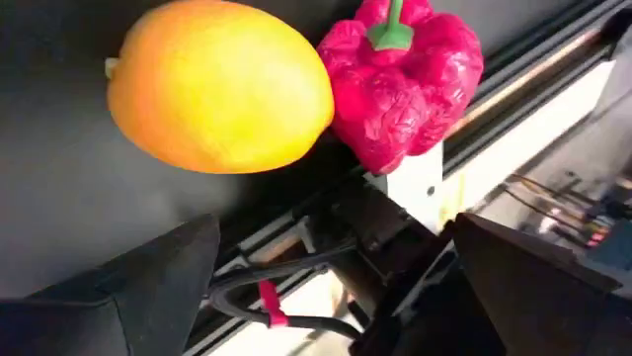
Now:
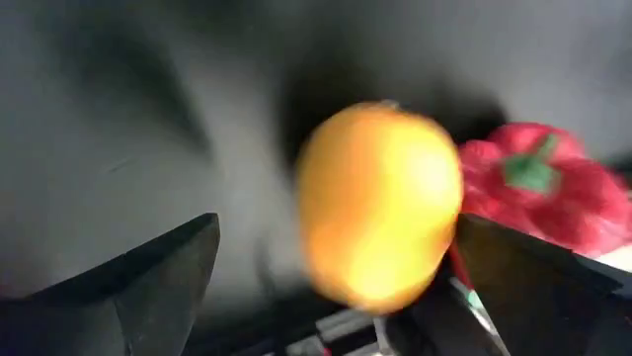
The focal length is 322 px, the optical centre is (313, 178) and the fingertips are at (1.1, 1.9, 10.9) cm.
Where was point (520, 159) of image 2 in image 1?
[383, 25]
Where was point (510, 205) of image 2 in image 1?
[381, 67]
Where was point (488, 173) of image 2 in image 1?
[358, 46]
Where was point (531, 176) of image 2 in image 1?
[395, 36]
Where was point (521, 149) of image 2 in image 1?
[383, 17]
